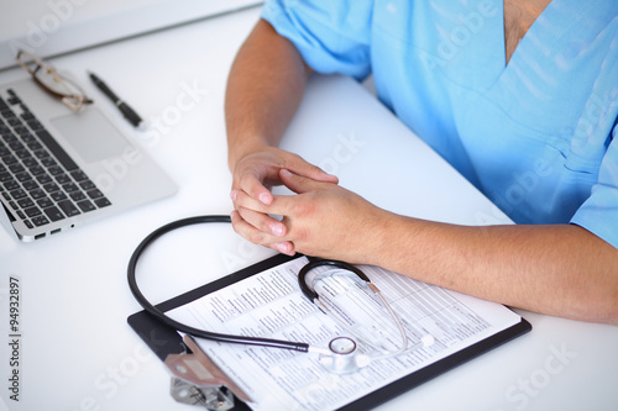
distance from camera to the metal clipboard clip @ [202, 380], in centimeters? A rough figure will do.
About 102 cm.
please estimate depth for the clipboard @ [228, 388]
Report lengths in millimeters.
That's 1025 mm.
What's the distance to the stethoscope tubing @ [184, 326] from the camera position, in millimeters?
Looks like 1079 mm.
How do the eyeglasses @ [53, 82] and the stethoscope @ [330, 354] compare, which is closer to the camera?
The stethoscope is the nearer one.
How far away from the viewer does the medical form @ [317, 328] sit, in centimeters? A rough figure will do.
It's roughly 110 cm from the lens.
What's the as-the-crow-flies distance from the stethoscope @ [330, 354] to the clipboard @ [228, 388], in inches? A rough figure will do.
Close to 4 in.
